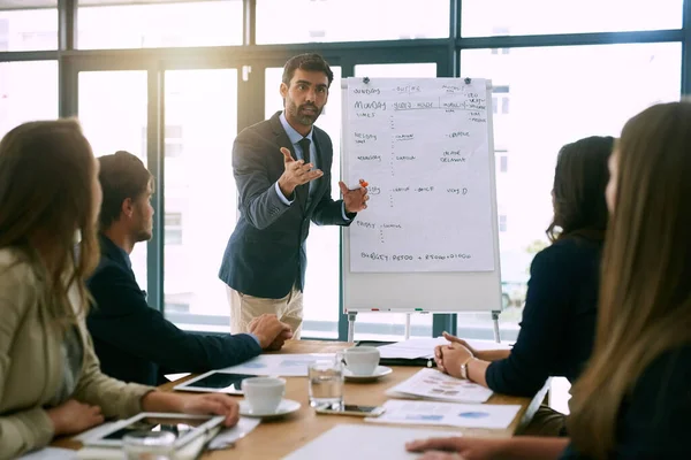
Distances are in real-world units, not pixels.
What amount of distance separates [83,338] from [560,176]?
1123mm

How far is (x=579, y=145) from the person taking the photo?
1.75m

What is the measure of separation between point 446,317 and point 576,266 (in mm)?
2932

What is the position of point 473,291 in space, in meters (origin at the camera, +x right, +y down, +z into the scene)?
(0.61, 0.29, 3.56)

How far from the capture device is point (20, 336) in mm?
1221

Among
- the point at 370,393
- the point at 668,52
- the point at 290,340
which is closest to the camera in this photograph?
the point at 370,393

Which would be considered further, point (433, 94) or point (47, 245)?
point (433, 94)

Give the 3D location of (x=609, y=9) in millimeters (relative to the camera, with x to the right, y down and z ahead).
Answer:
(1529, -1276, 4320)

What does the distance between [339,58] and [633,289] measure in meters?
3.98

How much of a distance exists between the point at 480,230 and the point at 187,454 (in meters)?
2.63

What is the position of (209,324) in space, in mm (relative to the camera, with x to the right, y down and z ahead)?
(-924, 643, 5055)

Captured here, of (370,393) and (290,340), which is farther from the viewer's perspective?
(290,340)

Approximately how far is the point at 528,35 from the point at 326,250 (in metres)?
1.79

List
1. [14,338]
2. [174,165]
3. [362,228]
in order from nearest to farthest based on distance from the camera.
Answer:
[14,338], [362,228], [174,165]

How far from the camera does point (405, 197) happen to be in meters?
3.61

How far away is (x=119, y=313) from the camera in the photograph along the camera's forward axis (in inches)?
67.2

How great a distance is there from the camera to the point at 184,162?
5031 mm

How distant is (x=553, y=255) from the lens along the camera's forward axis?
1689mm

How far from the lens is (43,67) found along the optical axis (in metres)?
5.32

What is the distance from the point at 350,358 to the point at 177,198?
3.51 m

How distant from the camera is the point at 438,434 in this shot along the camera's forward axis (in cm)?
128

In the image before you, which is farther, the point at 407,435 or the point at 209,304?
the point at 209,304

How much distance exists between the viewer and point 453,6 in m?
4.50
